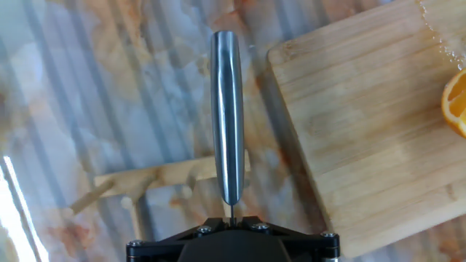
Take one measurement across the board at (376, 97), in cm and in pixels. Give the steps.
True size ≈ 23.5 cm
Opposite edges: (348, 18), (425, 229)
Size in the image = √((425 - 348)² + (229 - 18)²) = 225 px
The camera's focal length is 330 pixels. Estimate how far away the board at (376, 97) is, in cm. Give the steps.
Depth = focal length × true size / size in the image = 330 × 23.5 / 225 = 34.5 cm
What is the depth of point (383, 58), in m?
0.336
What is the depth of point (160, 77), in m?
0.342
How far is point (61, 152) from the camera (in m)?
0.343
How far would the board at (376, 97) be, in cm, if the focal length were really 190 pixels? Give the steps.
Depth = focal length × true size / size in the image = 190 × 23.5 / 225 = 19.8 cm
